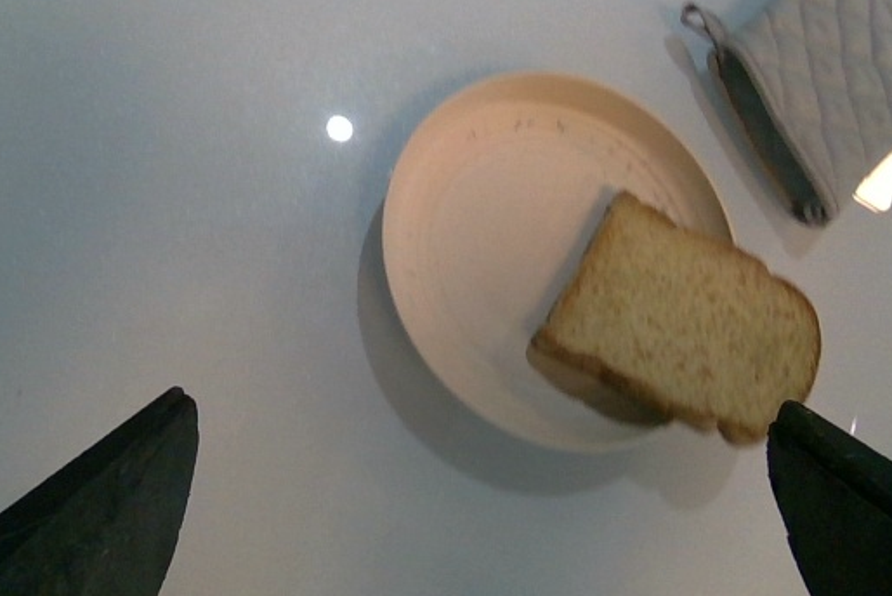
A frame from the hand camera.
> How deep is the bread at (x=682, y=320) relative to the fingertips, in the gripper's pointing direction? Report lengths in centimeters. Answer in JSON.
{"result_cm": 22.9}
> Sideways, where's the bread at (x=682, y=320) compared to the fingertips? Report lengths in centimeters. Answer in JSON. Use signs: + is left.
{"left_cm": -13.4}
